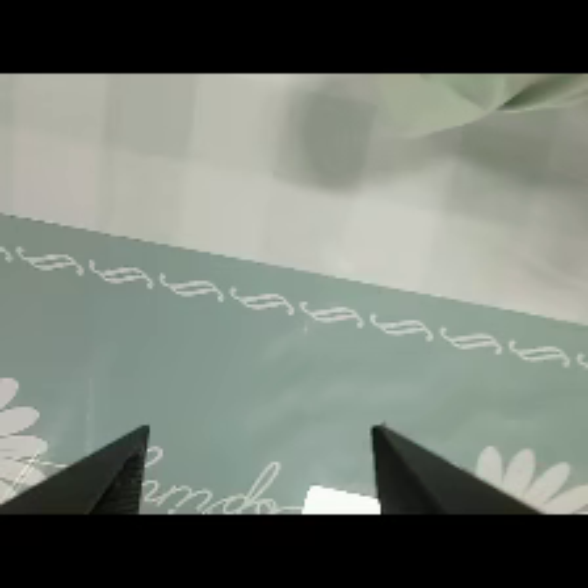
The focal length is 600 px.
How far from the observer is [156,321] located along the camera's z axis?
0.31m

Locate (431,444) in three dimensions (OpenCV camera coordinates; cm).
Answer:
(9.6, 6.4, 32.7)

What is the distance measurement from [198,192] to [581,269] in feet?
0.62

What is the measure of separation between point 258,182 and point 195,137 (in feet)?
0.12

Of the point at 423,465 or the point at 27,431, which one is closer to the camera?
the point at 423,465

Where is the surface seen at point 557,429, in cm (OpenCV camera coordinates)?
(16.1, 5.4, 32.0)

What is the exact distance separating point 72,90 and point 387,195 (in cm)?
15.1

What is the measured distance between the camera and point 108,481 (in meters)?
0.15

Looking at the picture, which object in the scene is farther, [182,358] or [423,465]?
[182,358]

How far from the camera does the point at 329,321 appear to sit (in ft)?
1.01

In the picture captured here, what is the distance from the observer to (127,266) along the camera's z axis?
0.988 feet

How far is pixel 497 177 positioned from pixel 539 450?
149 millimetres

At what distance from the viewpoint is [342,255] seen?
0.965 ft

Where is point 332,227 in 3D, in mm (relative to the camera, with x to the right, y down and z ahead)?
(37, -48, 289)

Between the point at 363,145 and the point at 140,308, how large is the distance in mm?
135

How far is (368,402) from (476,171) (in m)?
0.13

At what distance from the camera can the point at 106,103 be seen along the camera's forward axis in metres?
0.27

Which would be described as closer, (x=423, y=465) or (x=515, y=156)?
(x=423, y=465)

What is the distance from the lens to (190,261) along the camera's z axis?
0.981ft

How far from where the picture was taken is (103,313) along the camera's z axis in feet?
1.02

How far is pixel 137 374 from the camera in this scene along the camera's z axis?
322 mm
